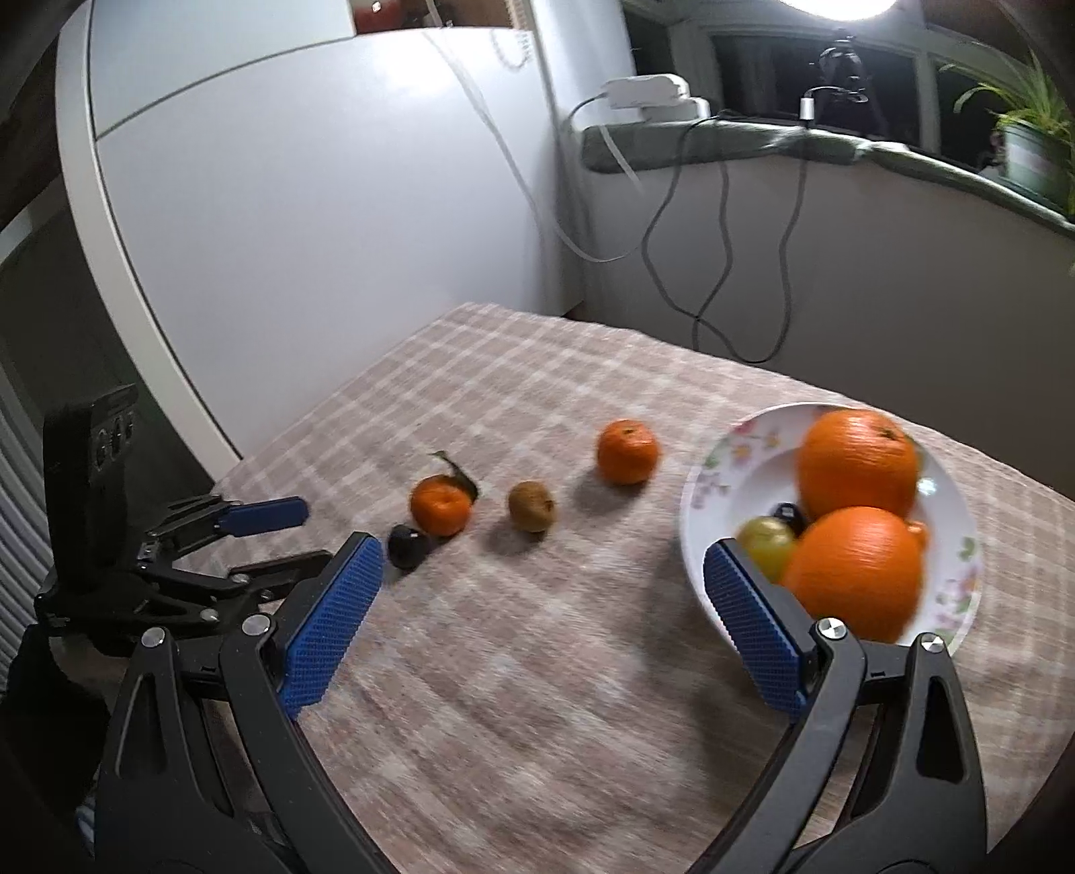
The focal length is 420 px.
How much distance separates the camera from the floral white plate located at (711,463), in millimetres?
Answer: about 207 millimetres
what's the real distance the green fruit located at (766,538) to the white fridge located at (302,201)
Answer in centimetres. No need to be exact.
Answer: about 49 centimetres
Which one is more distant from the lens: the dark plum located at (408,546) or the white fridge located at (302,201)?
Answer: the white fridge
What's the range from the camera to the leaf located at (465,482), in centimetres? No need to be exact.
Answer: about 24 centimetres
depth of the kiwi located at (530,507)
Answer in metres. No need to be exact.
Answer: about 0.22 metres
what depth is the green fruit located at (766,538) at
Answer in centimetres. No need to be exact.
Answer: about 16 centimetres
